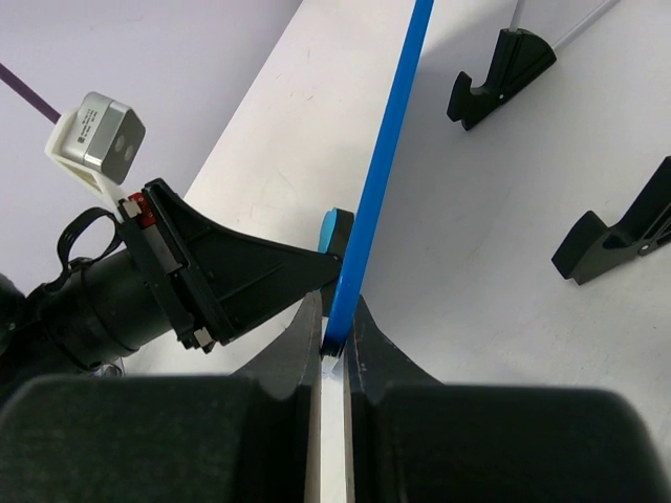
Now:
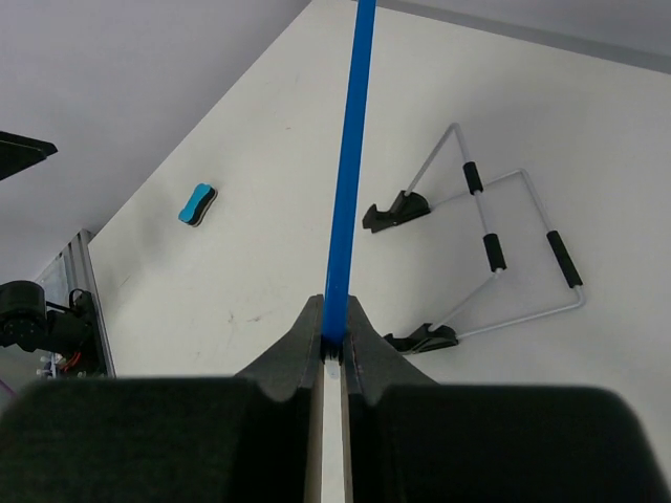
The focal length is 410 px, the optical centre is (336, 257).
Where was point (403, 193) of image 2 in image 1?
[505, 32]
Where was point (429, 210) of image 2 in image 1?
[553, 55]
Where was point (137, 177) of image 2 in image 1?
hidden
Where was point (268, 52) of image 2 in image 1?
[272, 56]
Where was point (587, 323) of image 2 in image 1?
out of view
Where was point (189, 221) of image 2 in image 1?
hidden
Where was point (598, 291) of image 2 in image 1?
out of view
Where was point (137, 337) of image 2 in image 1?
hidden
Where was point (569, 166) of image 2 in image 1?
out of view
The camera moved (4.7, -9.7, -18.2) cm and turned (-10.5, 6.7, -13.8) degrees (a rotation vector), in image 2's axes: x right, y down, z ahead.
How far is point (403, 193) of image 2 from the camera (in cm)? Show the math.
Match in image 1: (505, 32)
Lens distortion: small
Corrected for the turn = (505, 32) rotated by (10.5, -6.7, 13.8) degrees = (528, -15)
Parallax in y = -15 - 193 = -208 px
Pixels from centre = -15 - 257 = -272 px
Depth = (focal length × move down - pixels from centre × move ahead) / parallax = (410 × (-9.7) - (-272) × (-18.2)) / (-208) = (-3977 - 4950.4) / (-208) = -8927.4 / (-208) = 42.9 cm
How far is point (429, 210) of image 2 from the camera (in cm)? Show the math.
Match in image 1: (553, 55)
Lens distortion: small
Corrected for the turn = (553, 55) rotated by (10.5, -6.7, 13.8) degrees = (565, 26)
Parallax in y = 26 - 210 = -184 px
Pixels from centre = 26 - 257 = -231 px
Depth = (focal length × move down - pixels from centre × move ahead) / parallax = (410 × (-9.7) - (-231) × (-18.2)) / (-184) = (-3977 - 4204.2) / (-184) = -8181.2 / (-184) = 44.5 cm
